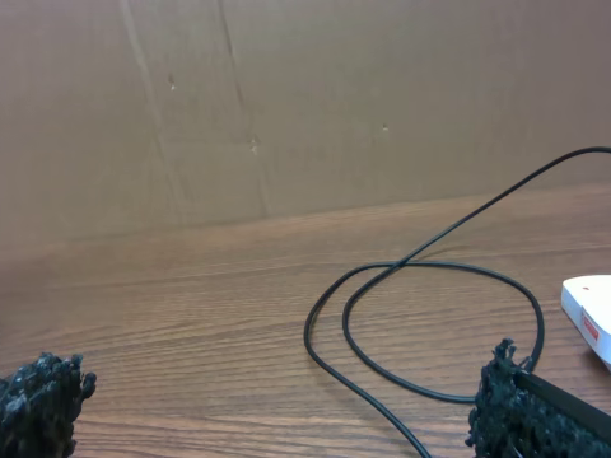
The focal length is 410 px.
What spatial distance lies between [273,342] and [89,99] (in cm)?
49.2

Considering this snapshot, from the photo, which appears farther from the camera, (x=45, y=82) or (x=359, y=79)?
(x=45, y=82)

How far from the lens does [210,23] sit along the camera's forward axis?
21.88 inches

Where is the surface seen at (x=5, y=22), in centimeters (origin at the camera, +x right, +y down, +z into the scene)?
(-44.9, -31.0, 58.7)

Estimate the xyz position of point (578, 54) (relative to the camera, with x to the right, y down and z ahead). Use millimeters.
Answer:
(334, -215, 521)

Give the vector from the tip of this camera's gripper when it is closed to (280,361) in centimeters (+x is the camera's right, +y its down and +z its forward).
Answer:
(-1.7, 8.4, 27.2)

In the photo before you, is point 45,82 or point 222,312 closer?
point 222,312

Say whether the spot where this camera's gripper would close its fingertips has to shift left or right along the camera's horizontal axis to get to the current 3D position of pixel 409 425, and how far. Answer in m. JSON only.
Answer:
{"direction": "right", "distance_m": 0.077}

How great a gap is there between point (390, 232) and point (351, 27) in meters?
0.27

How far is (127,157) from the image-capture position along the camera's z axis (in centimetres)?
65.4

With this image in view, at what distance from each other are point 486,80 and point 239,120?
1.113 feet

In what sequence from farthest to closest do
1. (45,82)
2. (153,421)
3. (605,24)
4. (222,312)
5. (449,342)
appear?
(45,82), (605,24), (222,312), (449,342), (153,421)

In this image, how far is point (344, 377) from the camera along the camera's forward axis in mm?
333

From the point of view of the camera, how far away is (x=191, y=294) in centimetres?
49.4

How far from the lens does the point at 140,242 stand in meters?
0.67

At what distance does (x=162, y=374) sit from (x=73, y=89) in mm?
485

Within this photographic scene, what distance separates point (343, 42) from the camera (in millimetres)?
547

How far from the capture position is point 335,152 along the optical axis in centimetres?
61.0

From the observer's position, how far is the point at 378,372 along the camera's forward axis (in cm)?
33.8

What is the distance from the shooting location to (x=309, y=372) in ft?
1.15

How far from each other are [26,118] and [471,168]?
0.70m

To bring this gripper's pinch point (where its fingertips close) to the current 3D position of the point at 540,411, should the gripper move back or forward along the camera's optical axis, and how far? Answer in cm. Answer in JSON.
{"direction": "back", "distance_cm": 1.8}

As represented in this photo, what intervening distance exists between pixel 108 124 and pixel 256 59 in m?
0.26

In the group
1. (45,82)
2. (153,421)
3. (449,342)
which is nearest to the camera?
(153,421)

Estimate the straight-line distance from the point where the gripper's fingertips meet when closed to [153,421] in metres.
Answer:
0.29

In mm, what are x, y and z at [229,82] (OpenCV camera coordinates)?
(-109, -211, 585)

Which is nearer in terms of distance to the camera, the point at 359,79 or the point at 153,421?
the point at 153,421
